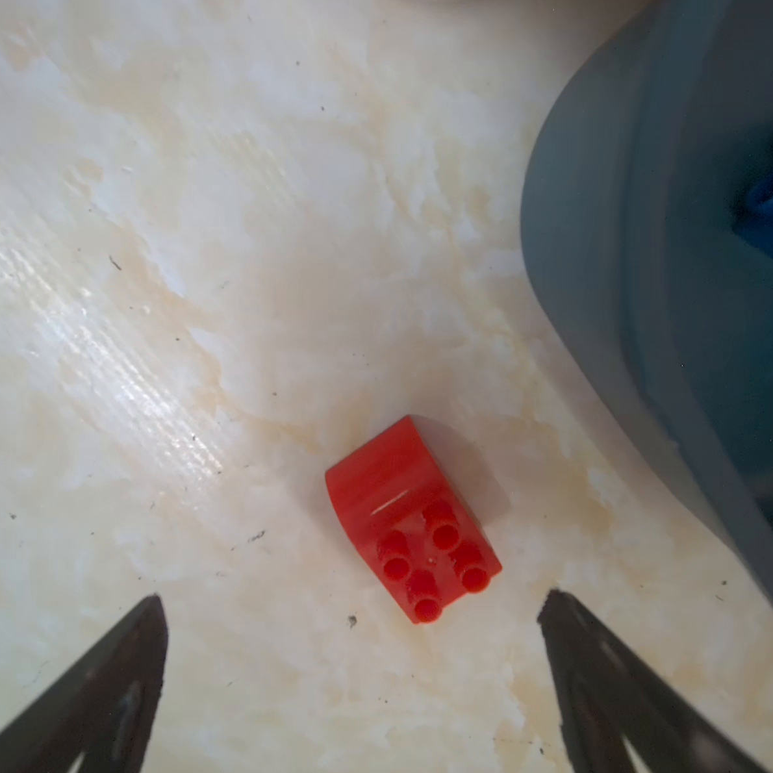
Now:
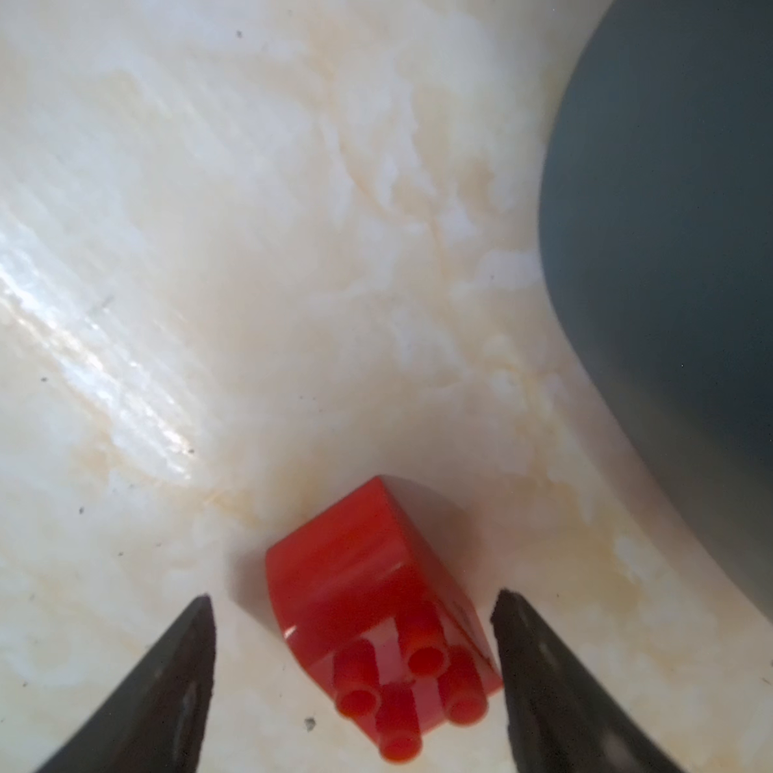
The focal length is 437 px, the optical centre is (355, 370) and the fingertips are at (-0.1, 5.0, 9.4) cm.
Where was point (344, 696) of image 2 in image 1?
[387, 562]
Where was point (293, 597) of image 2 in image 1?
[348, 498]
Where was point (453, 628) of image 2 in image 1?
[465, 522]
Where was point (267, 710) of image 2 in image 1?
[320, 608]
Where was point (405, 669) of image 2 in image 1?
[429, 547]
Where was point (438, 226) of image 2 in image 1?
[452, 232]
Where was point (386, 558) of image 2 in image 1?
[415, 472]
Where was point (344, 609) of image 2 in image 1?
[385, 505]
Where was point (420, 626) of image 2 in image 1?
[440, 514]
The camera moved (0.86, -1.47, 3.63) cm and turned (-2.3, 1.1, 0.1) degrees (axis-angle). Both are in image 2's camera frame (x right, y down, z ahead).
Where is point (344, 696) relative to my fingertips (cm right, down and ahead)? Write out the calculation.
In image 1: (387, 562)
Lens distortion: small
With the camera's turn undone = (387, 562) rotated by (2.3, -1.1, -0.1) degrees = (378, 541)
Disparity in y = 541 - 696 = -155 px
Pixels from centre = 541 - 370 = 171 px
Depth = (focal length * move down - pixels from centre * move ahead) / disparity = (437 * (-1.47) - 171 * 3.63) / (-155) = (-642.39 - 620.73) / (-155) = -1263.12 / (-155) = 8.1 cm
Right of the camera ~ -0.2 cm
Down from the camera ~ 5.7 cm
Offset = (right, down, depth) - fingertips = (-0.2, 5.7, 8.1) - (-0.1, 5.0, 9.4) = (-0.1, 0.7, -1.3) cm
Would the fingertips close on that exact spot? yes
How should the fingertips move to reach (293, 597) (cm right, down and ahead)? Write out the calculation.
In image 1: (348, 498)
Lens distortion: small
With the camera's turn undone = (348, 498) rotated by (2.3, -1.1, -0.1) degrees = (340, 479)
Disparity in y = 479 - 597 = -118 px
Pixels from centre = 479 - 370 = 109 px
Depth = (focal length * move down - pixels from centre * move ahead) / disparity = (437 * (-1.47) - 109 * 3.63) / (-118) = (-642.39 - 395.67) / (-118) = -1038.06 / (-118) = 8.8 cm
Right of the camera ~ -1.2 cm
Down from the camera ~ 4.3 cm
Offset = (right, down, depth) - fingertips = (-1.2, 4.3, 8.8) - (-0.1, 5.0, 9.4) = (-1.1, -0.7, -0.6) cm
Would the fingertips close on that exact spot? yes
